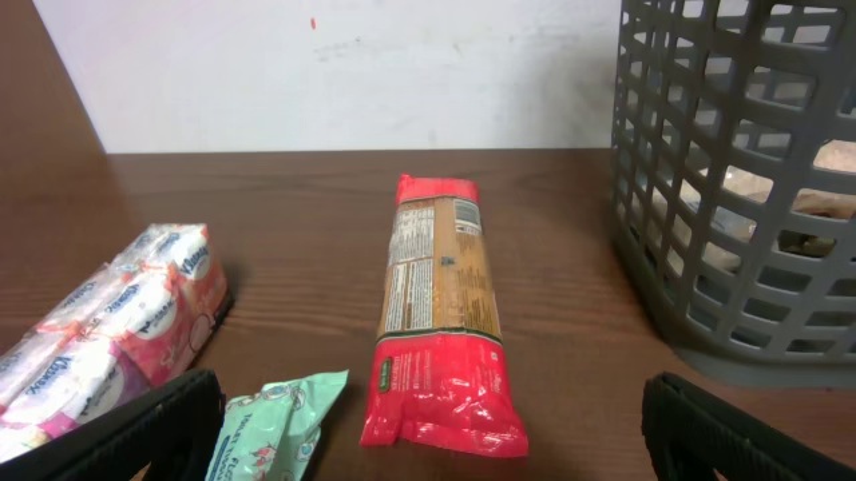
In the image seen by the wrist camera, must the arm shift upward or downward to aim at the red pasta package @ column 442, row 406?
down
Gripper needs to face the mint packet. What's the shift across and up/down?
0.077 meters left, then 0.105 meters down
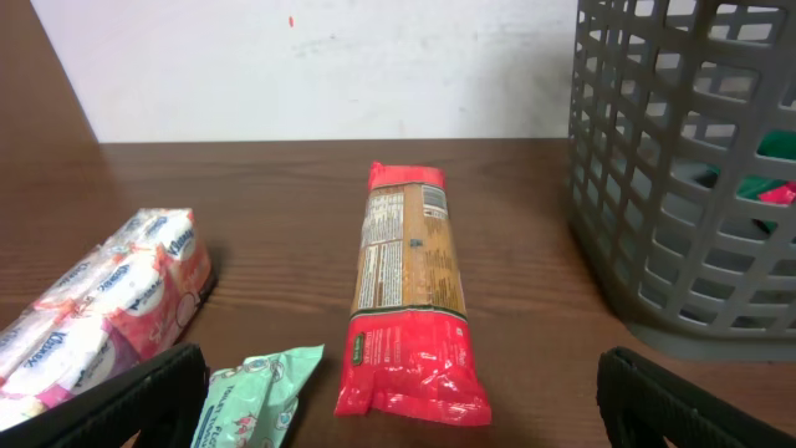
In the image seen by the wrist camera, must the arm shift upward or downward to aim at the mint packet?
down
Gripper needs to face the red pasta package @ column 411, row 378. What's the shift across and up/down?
0.007 meters right, then 0.119 meters down
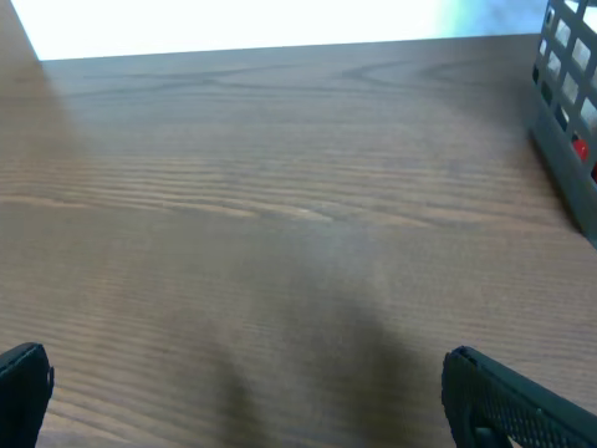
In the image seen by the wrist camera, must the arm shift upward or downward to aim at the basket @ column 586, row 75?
up
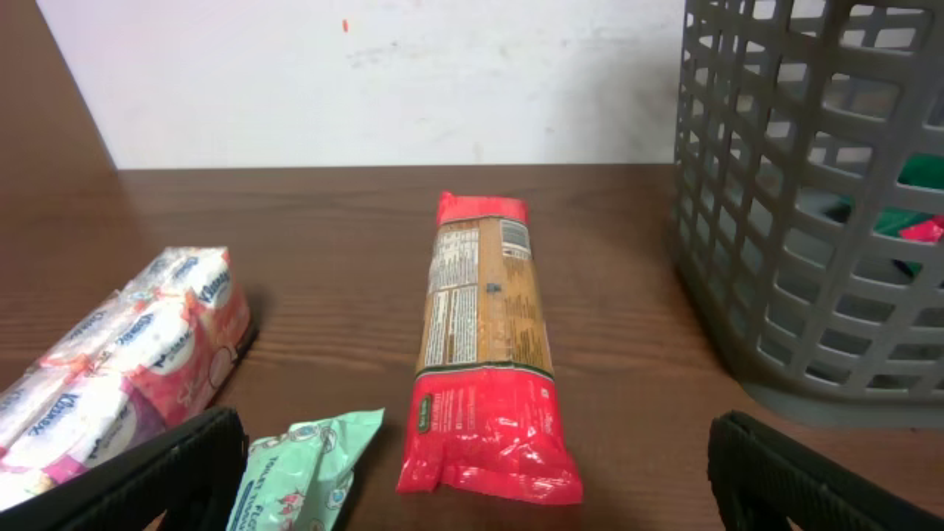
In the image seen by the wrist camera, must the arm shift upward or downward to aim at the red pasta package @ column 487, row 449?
down
